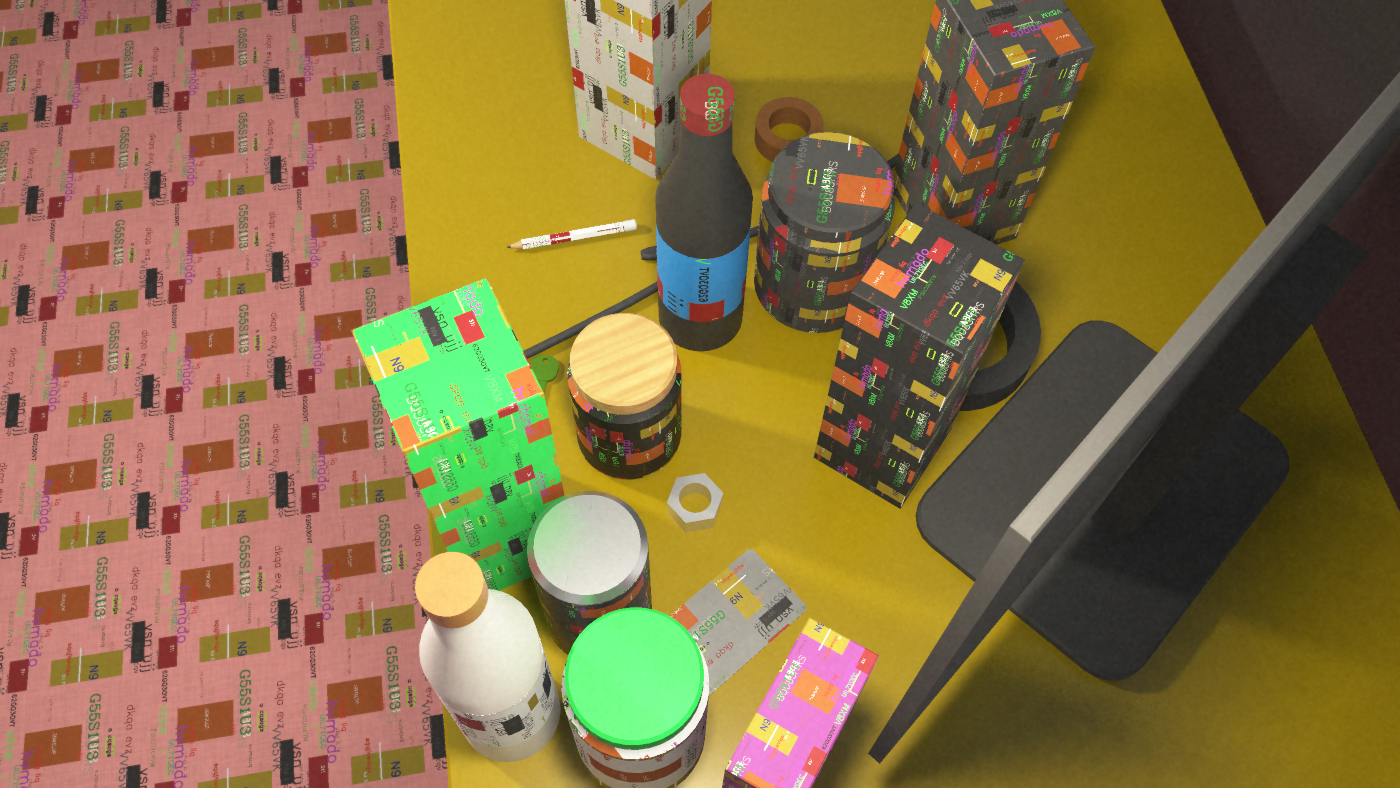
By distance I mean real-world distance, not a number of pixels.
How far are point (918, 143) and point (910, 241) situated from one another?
0.224 meters

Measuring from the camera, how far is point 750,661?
0.775m

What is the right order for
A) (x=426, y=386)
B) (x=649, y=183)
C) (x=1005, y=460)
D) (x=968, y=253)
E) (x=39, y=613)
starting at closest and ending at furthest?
(x=426, y=386) < (x=968, y=253) < (x=1005, y=460) < (x=649, y=183) < (x=39, y=613)

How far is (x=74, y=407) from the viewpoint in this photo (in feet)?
6.187

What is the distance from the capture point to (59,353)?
1929 millimetres

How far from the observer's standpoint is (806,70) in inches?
39.41

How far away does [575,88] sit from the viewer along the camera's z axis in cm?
91.6

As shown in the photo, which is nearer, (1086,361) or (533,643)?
(533,643)

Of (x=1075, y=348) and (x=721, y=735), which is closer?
(x=721, y=735)

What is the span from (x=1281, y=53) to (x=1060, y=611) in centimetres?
54.7

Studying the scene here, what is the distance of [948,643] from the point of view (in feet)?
1.577

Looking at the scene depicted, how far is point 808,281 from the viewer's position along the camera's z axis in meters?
0.825

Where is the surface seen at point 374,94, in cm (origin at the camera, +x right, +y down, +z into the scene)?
(-56.6, -52.1, 217.9)

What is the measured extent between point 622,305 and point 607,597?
27.8cm

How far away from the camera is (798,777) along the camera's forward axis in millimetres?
586

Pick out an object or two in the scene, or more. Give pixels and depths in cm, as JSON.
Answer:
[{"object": "pencil", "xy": [575, 235], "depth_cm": 91.4}]

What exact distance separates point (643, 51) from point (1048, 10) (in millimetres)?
259

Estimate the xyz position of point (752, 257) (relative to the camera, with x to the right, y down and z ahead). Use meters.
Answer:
(0.038, -0.100, 0.916)
